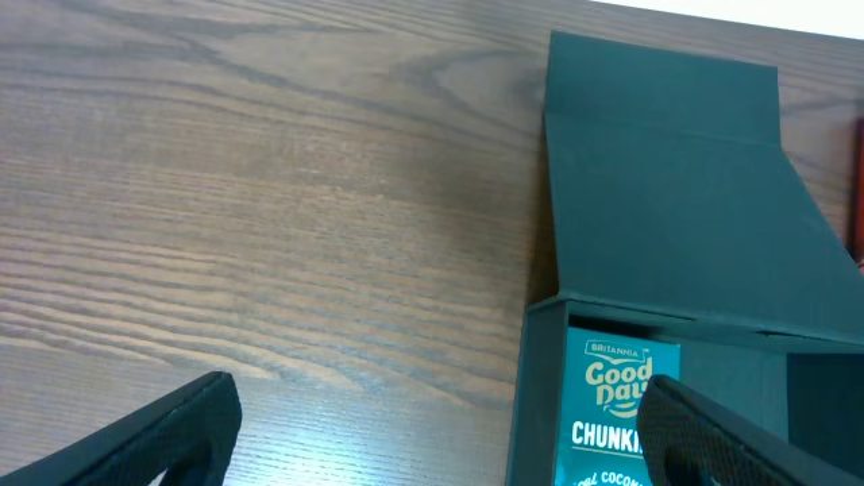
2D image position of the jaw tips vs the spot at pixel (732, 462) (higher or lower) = higher
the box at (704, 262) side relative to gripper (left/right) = right
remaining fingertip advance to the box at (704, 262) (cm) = 16.7
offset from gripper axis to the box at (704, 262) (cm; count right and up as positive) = [16.7, -5.8]
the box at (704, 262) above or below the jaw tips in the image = above
